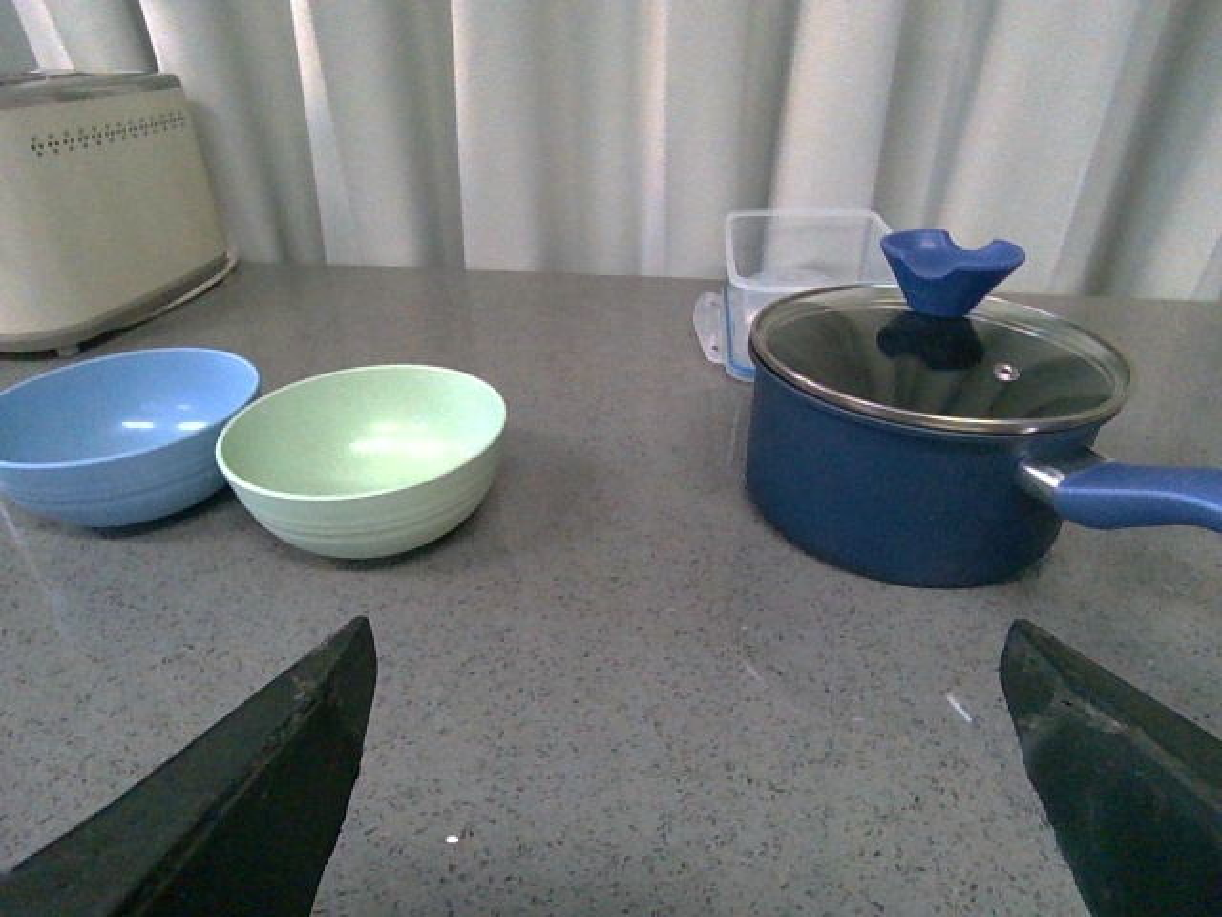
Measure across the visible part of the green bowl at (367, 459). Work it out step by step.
Real size: about 12.5 cm
Edge pixels: (218, 461), (497, 461)
Size in the image = 497 - 218 = 279 px
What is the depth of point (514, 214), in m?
0.750
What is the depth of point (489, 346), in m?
0.602
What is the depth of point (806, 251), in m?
0.713
